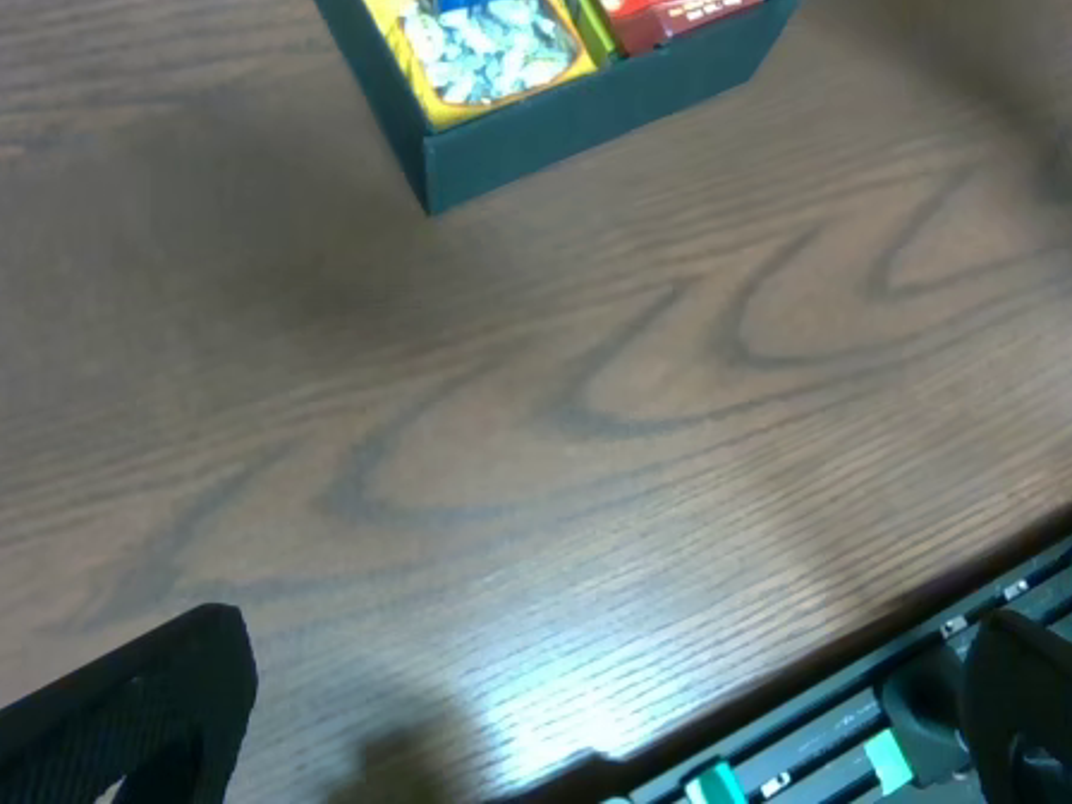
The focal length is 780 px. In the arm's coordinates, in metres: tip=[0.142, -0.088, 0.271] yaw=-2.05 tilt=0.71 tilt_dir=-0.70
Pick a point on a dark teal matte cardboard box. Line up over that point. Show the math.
Dark teal matte cardboard box: at (477, 156)
Where the gripper would land: (485, 583)
Offset right in the image ≈ -0.014 m
Offset up in the image ≈ 0.193 m
Image right, in the arm's axes = (cos(yaw), sin(yaw)) = (cos(-2.05), sin(-2.05)) = (-0.461, -0.887)
Image up, in the arm's axes = (-sin(yaw), cos(yaw)) = (0.887, -0.461)
Move = offset right * image right + offset up * image up = -0.014 * (-0.461, -0.887) + 0.193 * (0.887, -0.461) = (0.178, -0.077) m
New position = tip + move = (0.142, -0.088) + (0.178, -0.077) = (0.320, -0.165) m
Distance to move = sqrt(0.178^2 + (-0.077)^2) = 0.194 m
Lined up before the move (within 0.02 m)? 0.194 >= 0.02, so no
